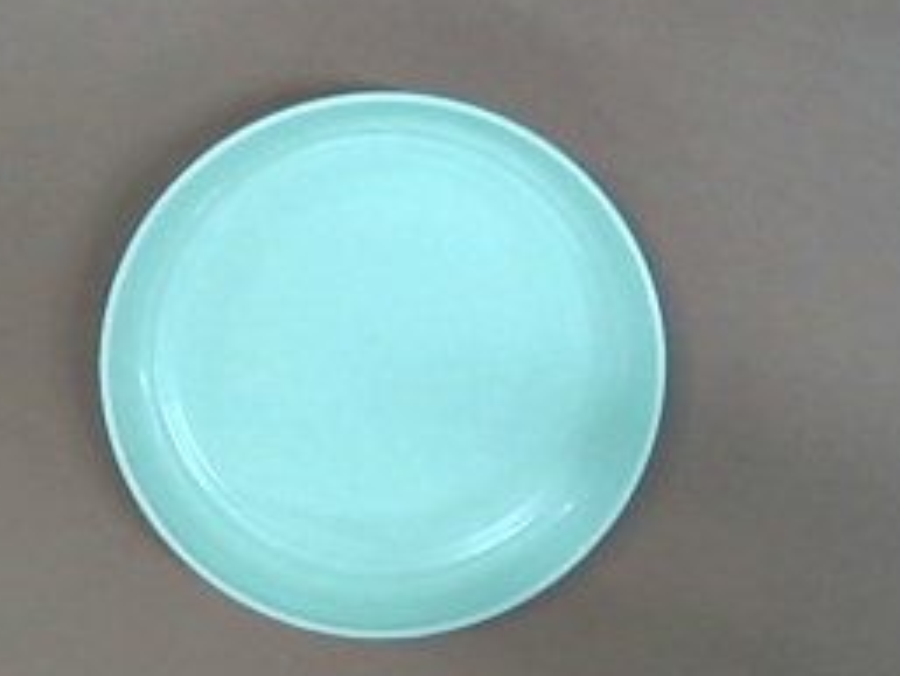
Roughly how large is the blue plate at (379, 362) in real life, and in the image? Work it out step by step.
Real size ≈ 20.0 cm
Edge pixels: (103, 366), (663, 366)
Apparent size = 663 − 103 = 560 px
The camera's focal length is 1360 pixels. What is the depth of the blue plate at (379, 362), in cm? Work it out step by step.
Distance = focal length × real size ÷ apparent size = 1360 × 20.0 ÷ 560 = 48.6 cm
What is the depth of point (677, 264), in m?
0.50
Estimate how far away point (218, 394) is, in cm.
49.7
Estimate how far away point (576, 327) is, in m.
0.49
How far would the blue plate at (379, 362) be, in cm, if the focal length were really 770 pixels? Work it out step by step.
Distance = focal length × real size ÷ apparent size = 770 × 20.0 ÷ 560 = 27.5 cm
